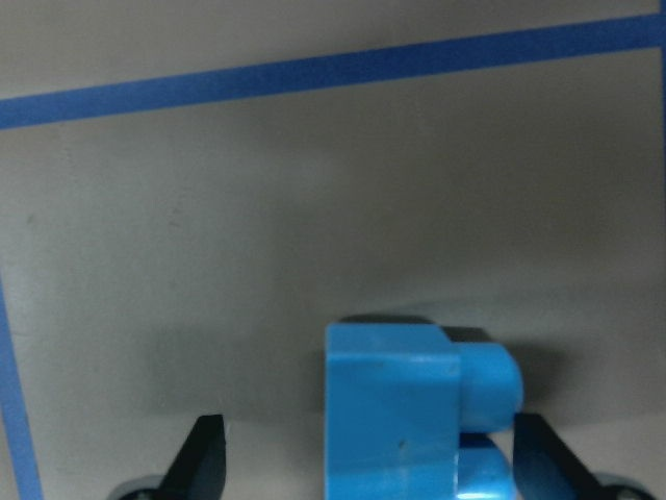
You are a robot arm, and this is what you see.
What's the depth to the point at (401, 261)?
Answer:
About 16.2 centimetres.
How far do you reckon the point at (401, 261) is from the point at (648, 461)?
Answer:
About 11.0 centimetres.
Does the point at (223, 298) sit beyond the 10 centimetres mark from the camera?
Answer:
Yes.
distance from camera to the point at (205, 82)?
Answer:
About 15.8 centimetres.
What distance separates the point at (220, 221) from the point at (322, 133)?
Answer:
About 4.5 centimetres.
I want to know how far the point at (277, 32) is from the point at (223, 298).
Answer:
About 9.0 centimetres.
